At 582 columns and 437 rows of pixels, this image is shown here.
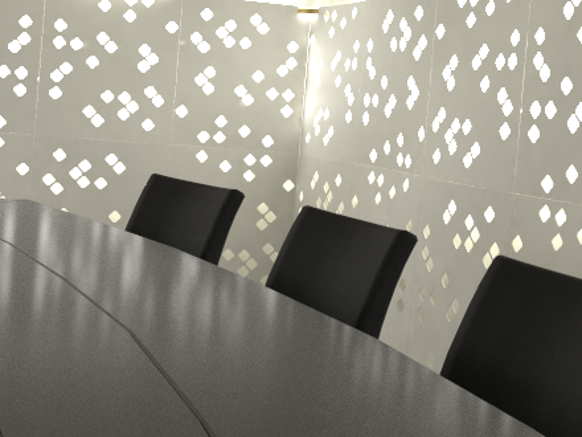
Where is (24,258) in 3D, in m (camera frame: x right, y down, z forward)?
(-0.47, 0.07, 2.05)

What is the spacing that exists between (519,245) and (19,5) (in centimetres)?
231

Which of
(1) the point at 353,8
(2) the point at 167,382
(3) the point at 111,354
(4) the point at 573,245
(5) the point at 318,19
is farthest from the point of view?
(5) the point at 318,19

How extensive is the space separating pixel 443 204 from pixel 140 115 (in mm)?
1572

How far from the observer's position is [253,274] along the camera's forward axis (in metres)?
5.24

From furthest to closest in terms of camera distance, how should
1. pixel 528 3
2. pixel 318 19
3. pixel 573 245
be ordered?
pixel 318 19 > pixel 528 3 > pixel 573 245

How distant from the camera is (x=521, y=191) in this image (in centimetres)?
357

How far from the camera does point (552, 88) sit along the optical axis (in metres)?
3.43

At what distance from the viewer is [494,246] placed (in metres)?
3.84

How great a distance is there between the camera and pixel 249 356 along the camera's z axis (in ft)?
4.73

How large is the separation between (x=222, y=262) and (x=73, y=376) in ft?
12.9

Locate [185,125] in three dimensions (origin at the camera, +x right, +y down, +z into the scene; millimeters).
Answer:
(-456, -405, 5072)

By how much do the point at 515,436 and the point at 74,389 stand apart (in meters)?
0.44

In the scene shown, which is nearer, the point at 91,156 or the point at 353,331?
the point at 353,331

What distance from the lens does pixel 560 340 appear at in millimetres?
1701

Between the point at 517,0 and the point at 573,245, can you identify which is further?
the point at 517,0

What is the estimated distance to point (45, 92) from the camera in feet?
15.9

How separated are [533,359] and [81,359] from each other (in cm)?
71

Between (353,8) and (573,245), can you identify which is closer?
(573,245)

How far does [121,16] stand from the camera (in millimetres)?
4921

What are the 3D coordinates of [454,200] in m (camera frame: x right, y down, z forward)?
(0.53, -0.06, 3.90)

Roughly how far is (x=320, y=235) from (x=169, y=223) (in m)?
0.66

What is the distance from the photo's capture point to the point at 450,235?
3.94 meters
